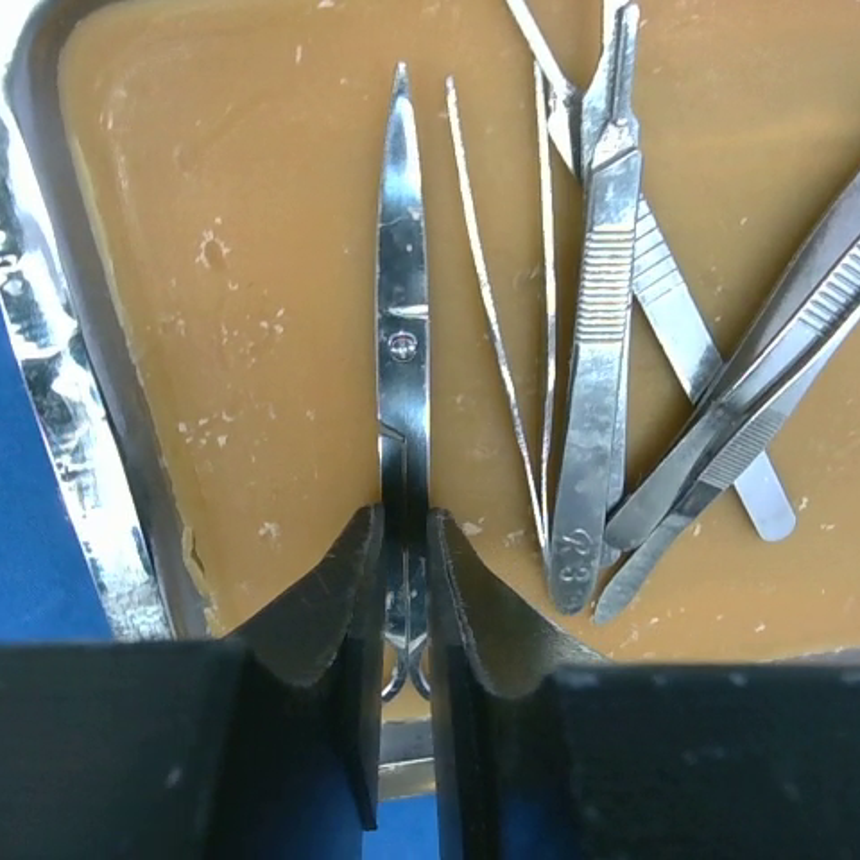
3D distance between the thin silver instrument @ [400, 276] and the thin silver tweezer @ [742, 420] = 7.4 centimetres
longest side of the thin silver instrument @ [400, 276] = 12.6 centimetres
